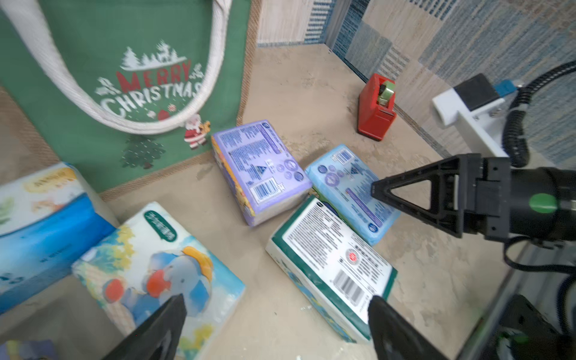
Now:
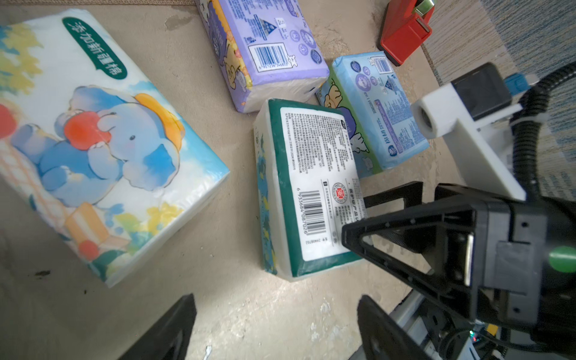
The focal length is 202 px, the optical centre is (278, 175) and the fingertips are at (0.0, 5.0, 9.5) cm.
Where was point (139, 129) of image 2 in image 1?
[186, 273]
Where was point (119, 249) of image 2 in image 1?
out of view
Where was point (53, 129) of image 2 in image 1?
[140, 287]
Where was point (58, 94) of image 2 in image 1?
[142, 263]
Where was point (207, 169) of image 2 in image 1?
[230, 290]
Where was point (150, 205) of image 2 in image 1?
[195, 327]
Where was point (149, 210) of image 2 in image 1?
[195, 331]
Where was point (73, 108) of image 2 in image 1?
[150, 270]
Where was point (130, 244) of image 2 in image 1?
[185, 359]
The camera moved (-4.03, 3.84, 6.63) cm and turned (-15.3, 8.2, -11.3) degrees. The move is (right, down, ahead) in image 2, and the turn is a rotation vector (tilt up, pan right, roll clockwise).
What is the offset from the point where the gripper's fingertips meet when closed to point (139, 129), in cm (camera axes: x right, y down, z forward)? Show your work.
Same point in image 1: (186, 273)
Lens distortion: small, but non-square pixels can throw off triangulation
Depth ≈ 11.5 cm
Right of the camera = (x − centre x) × depth / focal length = (139 − 278) × 11.5 / 202 = -7.9 cm
Down from the camera = (y − centre y) × depth / focal length = (129 − 175) × 11.5 / 202 = -2.6 cm
From the fingertips = (right, down, depth) − fingertips = (-7.9, -2.6, 11.5) − (0.0, 5.0, 9.5) = (-7.9, -7.6, 2.0) cm
Between the fingers? no
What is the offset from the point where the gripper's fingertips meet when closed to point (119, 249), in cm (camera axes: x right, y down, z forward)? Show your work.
Same point in image 1: out of view, so can't triangulate
Depth ≈ 10.2 cm
Right of the camera ≈ -8.1 cm
Down from the camera ≈ 3.5 cm
From the fingertips = (right, down, depth) − fingertips = (-8.1, 3.5, 10.2) − (0.0, 5.0, 9.5) = (-8.1, -1.5, 0.7) cm
Between the fingers? no
